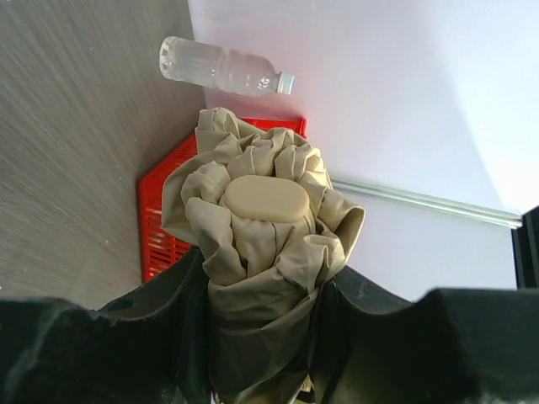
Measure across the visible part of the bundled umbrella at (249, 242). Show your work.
Physical span ≈ 8.2 cm
Edge pixels: (209, 352), (291, 130)
Apparent span = sqrt((291 - 209)^2 + (352 - 130)^2) = 237 px
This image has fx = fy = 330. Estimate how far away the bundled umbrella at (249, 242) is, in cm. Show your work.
Depth = focal length * physical span / apparent span = 330 * 8.2 / 237 = 11.4 cm
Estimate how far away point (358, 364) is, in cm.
6.1
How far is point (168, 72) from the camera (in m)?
0.52
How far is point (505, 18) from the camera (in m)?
0.53
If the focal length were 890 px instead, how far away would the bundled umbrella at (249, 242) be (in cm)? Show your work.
Depth = focal length * physical span / apparent span = 890 * 8.2 / 237 = 30.8 cm
